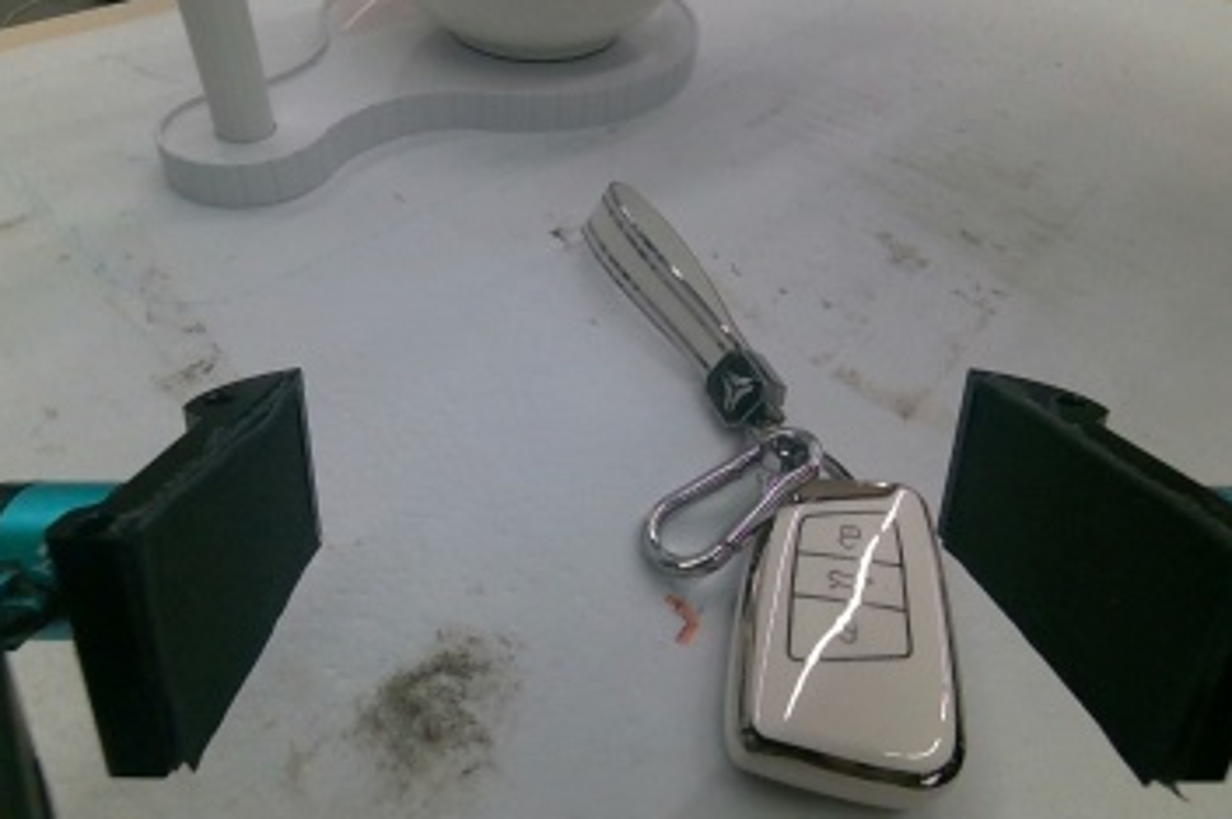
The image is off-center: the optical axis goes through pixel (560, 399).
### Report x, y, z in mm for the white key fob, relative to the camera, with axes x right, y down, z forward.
(51, 54, 137)

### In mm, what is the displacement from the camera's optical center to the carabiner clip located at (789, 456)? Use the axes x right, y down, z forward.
(52, 13, 174)

